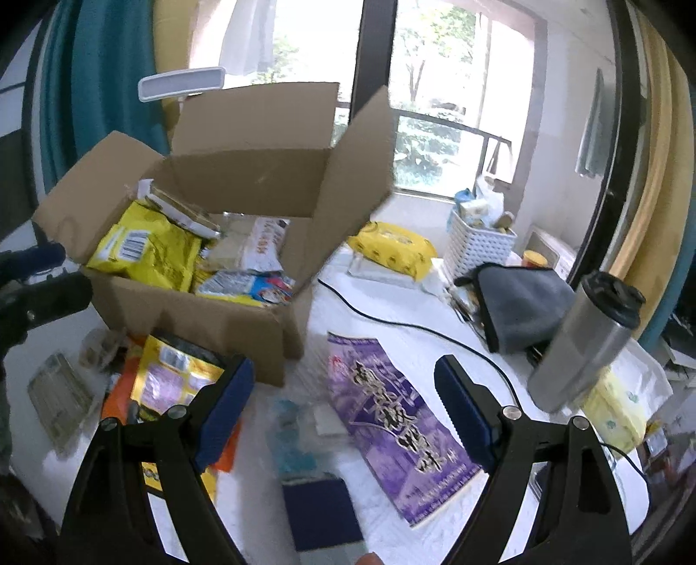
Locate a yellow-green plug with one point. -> I don't see the yellow-green plug anywhere in the frame.
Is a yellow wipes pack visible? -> Yes
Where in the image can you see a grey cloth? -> (517, 296)
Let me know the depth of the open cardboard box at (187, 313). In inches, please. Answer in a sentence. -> Its depth is about 7.7 in.
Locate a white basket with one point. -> (478, 243)
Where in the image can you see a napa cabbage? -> I can't spot any napa cabbage.
